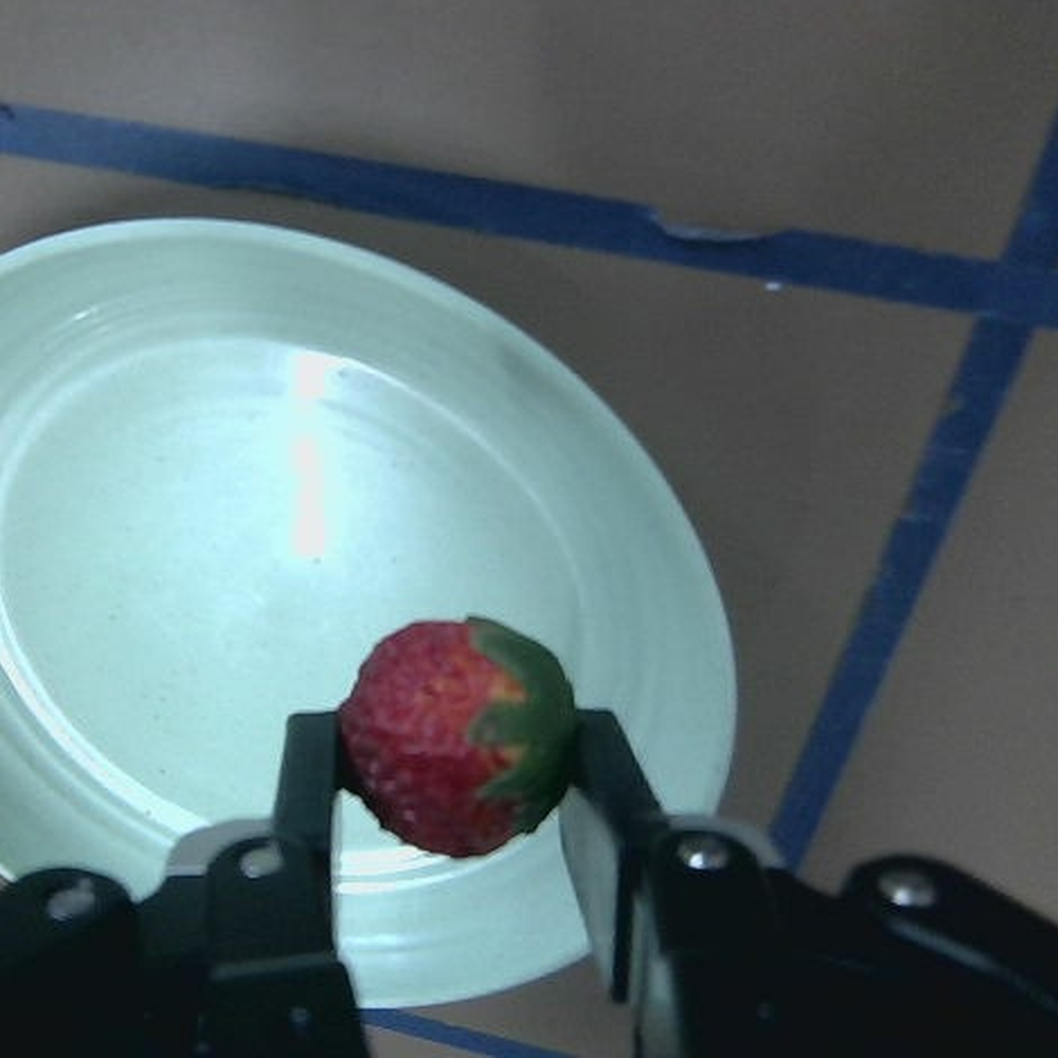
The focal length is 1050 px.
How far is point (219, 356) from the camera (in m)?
0.21
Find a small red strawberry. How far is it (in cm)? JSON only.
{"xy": [458, 714], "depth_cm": 13.6}
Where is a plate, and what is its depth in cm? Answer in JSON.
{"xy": [158, 467], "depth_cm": 22.8}
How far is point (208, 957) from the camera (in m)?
0.09
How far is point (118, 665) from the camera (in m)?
0.26
